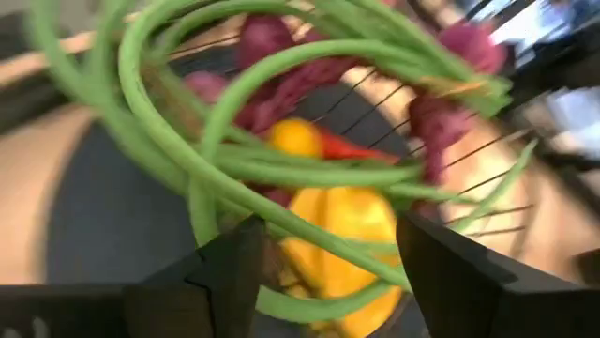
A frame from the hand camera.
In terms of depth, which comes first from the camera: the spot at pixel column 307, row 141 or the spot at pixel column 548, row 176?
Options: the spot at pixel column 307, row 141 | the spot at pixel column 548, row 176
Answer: the spot at pixel column 307, row 141
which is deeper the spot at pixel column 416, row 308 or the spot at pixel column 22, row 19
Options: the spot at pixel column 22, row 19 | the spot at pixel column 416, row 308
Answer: the spot at pixel column 416, row 308
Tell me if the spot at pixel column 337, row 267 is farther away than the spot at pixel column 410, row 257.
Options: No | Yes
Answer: Yes
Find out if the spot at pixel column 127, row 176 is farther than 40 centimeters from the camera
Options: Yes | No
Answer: No
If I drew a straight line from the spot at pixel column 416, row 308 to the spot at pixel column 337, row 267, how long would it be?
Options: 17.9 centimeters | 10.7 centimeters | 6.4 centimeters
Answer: 17.9 centimeters
